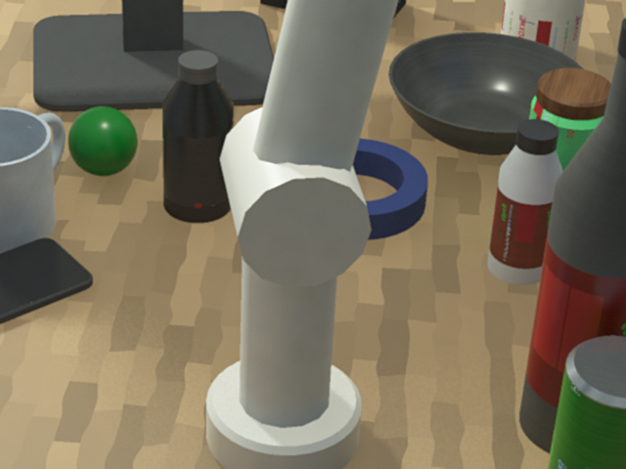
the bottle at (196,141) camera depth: 120cm.
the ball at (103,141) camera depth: 126cm.
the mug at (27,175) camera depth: 117cm.
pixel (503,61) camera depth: 142cm.
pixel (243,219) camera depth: 89cm.
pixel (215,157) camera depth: 121cm.
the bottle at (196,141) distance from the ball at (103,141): 10cm.
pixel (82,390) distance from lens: 107cm.
